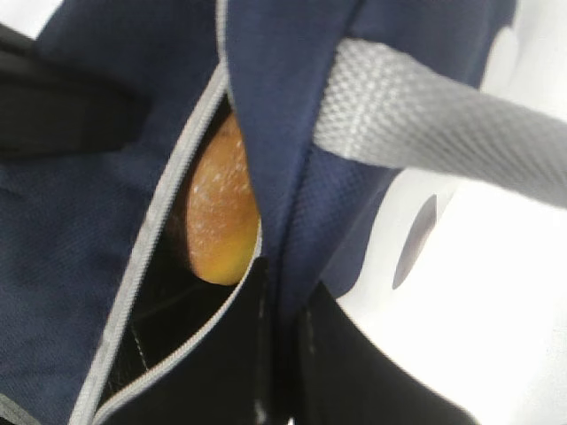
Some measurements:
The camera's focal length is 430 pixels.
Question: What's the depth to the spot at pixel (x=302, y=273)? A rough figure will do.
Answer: 10 cm.

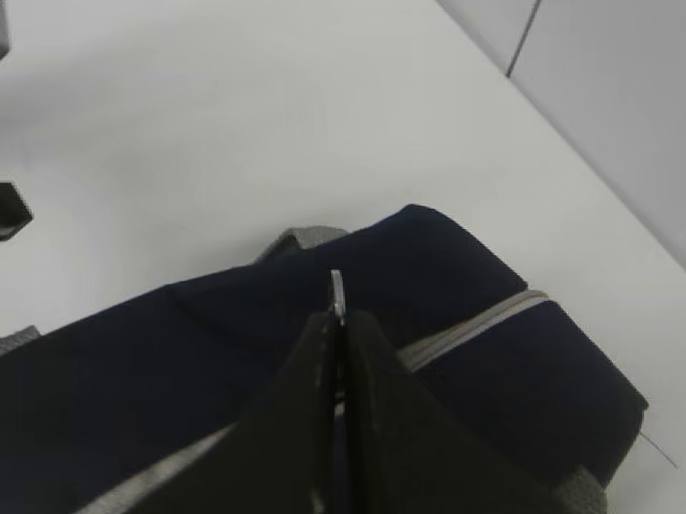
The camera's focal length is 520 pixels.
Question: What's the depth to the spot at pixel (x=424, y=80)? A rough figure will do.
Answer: 52 cm.

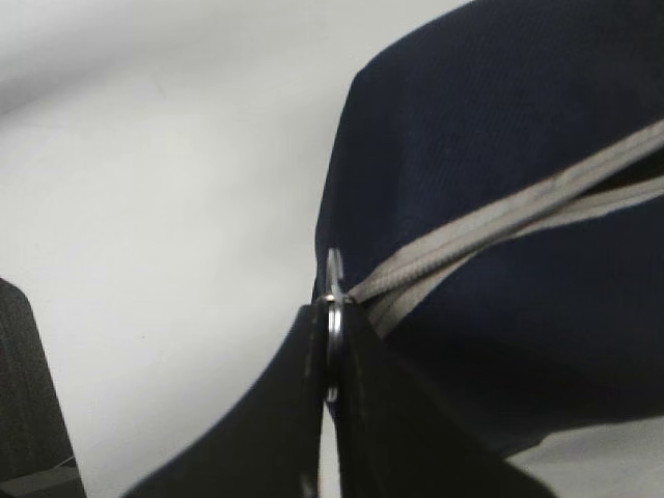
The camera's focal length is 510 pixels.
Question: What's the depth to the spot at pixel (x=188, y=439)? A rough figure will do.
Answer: 31 cm.

